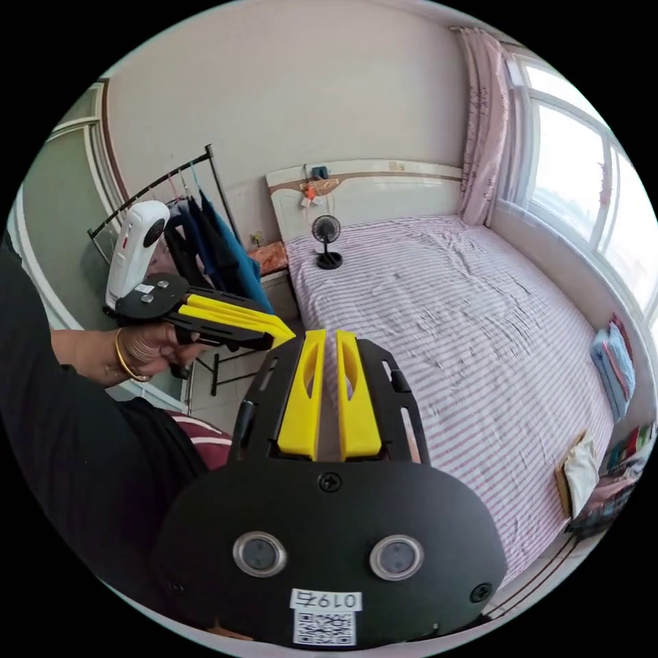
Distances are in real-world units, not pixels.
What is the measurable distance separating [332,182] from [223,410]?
212.8 centimetres

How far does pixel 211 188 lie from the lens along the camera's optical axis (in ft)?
4.005

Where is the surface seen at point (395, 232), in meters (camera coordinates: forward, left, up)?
(1.532, -0.577, 0.895)

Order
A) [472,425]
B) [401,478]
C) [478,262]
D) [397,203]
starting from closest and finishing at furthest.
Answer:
[401,478] → [472,425] → [478,262] → [397,203]

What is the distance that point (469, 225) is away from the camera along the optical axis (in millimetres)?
1626

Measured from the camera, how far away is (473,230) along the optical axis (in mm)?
1552

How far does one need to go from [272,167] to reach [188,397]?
85.71 inches

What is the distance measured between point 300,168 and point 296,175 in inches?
2.66

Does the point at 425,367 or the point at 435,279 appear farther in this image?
the point at 435,279

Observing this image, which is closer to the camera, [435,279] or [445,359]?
[445,359]

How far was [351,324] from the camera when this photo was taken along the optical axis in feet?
3.251

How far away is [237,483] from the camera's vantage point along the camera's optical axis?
0.137 ft

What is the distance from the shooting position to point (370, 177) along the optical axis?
4.411 ft

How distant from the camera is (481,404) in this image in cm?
65.0

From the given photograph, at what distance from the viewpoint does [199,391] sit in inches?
60.63

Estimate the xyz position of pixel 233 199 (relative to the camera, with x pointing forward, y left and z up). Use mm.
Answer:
(1271, 828, 1129)

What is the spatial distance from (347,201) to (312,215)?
339 millimetres

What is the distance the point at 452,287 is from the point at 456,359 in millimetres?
548

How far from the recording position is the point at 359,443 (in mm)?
60

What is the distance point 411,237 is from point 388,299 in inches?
33.08

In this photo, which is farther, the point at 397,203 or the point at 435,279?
the point at 397,203

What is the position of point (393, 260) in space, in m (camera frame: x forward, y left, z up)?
(1.288, -0.444, 0.518)

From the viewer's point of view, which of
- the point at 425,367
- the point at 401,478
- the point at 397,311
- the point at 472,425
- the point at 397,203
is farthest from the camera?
the point at 397,203
